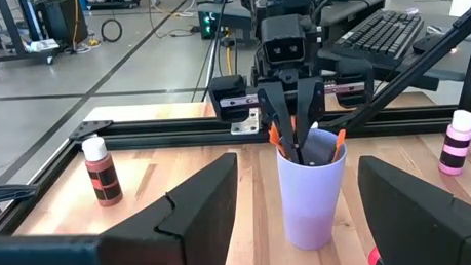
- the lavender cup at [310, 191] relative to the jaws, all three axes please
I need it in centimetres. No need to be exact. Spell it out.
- Three centimetres right, fourteen centimetres down and twenty centimetres forward
